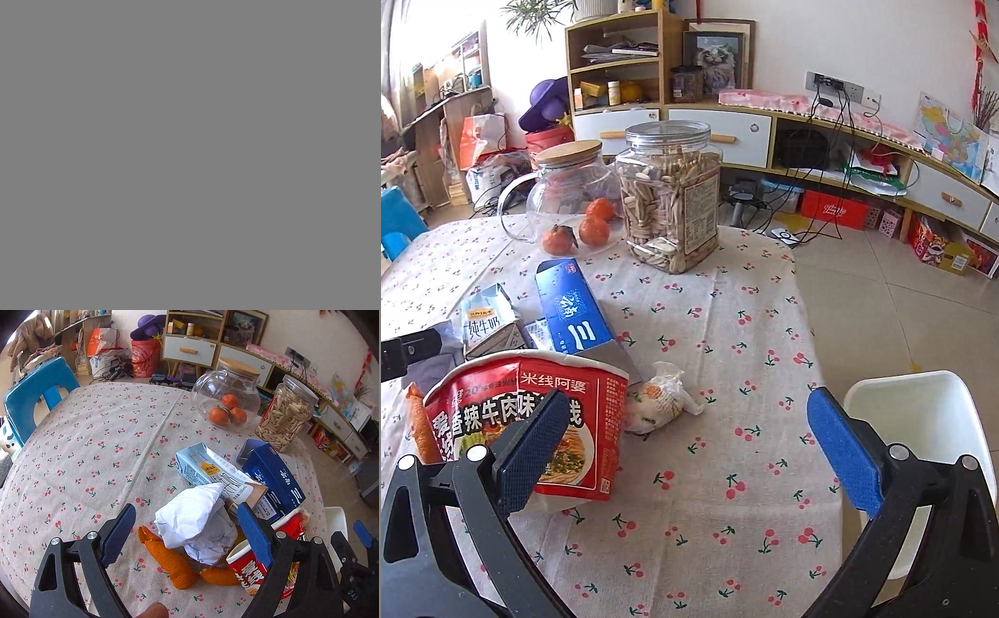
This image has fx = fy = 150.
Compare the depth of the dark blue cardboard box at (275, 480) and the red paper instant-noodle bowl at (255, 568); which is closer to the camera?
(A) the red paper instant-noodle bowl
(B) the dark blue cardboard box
(A)
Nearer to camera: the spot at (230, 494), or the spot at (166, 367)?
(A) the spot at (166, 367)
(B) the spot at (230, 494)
(B)
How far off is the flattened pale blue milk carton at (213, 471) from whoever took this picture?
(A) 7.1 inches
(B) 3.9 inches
(A)
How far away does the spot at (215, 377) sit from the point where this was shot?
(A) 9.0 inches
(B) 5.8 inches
(A)
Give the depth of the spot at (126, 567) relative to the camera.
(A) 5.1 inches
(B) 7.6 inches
(A)
